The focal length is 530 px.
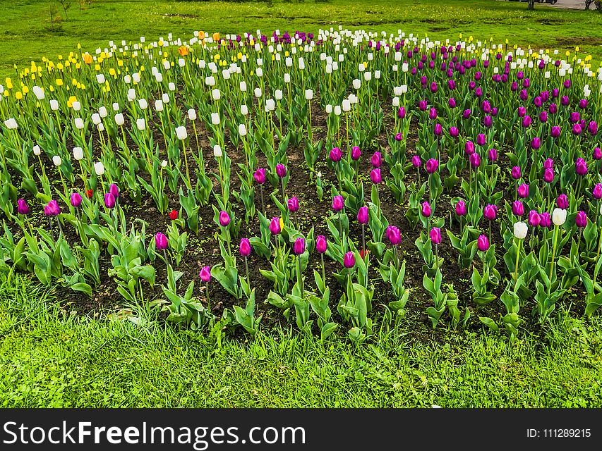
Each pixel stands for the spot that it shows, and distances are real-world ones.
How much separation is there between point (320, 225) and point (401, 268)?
1.16 m

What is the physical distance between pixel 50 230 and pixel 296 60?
5076 mm

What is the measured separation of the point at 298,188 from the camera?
4906 mm

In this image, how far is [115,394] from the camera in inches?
115

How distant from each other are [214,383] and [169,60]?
7.14m

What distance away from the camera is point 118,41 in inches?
560

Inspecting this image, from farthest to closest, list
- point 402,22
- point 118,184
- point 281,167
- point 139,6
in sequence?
point 139,6, point 402,22, point 118,184, point 281,167

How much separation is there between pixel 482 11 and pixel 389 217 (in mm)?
20411

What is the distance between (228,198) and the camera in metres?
4.45

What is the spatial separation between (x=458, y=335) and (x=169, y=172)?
2.87 m

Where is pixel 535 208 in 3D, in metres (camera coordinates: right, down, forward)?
(1.73, -0.13, 3.95)

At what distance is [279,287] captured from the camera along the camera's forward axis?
3433 mm

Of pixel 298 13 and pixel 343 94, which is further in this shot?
pixel 298 13

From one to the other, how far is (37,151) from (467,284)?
369 cm

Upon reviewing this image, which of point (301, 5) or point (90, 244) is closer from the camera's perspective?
point (90, 244)

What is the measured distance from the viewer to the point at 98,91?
7114mm

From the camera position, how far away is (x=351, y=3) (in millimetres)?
25159

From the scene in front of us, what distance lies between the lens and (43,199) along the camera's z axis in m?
4.31

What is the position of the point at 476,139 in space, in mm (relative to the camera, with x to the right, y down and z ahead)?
(1724, -851, 5251)

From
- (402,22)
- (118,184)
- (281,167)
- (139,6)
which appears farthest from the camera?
(139,6)

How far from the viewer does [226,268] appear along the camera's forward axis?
3.39 meters

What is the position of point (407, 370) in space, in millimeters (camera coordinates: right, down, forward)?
(600, 817, 3000)

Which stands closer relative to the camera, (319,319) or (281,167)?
(319,319)
